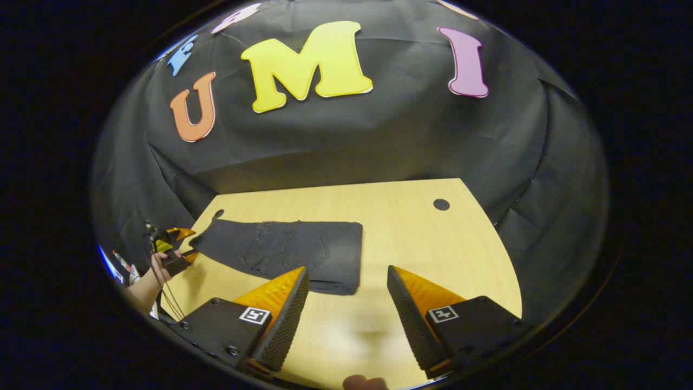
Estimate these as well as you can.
more distant of the spot at (x=423, y=209) / the dark jeans at (x=292, y=252): The spot at (x=423, y=209)
the dark jeans at (x=292, y=252) distance from the wooden table at (x=422, y=244): 0.318 m
distance from camera to the spot at (x=422, y=123): 0.434 m
camera depth of the wooden table at (x=422, y=244): 0.389 m
distance from camera to the spot at (x=412, y=229): 0.432 m
the spot at (x=254, y=219) z distance from camera: 0.549 m
